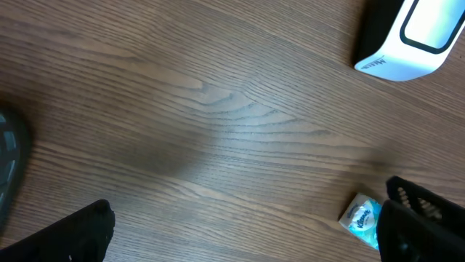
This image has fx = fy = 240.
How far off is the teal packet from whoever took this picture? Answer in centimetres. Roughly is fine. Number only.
9
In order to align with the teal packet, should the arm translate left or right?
right
